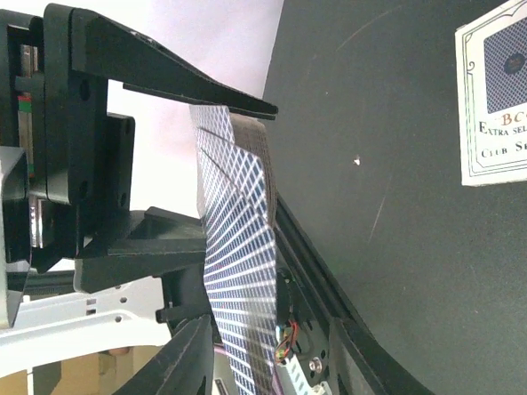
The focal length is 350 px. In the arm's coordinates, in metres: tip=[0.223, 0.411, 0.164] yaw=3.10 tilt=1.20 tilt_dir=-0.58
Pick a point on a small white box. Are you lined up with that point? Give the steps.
Small white box: at (502, 51)
Spot straight below the gripper: right of the image
Offset right in the image ≈ -0.020 m
Offset up in the image ≈ 0.118 m
Image right, in the arm's axes = (cos(yaw), sin(yaw)) = (cos(3.10), sin(3.10)) = (-0.999, 0.042)
Image up, in the arm's axes = (-sin(yaw), cos(yaw)) = (-0.042, -0.999)
Move = offset right × image right + offset up × image up = -0.020 × (-0.999, 0.042) + 0.118 × (-0.042, -0.999) = (0.015, -0.119) m
New position = tip + move = (0.223, 0.411) + (0.015, -0.119) = (0.238, 0.292) m
Length of the move = √(0.015² + (-0.119)²) = 0.120 m
Lined up (within 0.02 m)? 0.120 ≥ 0.02, so no
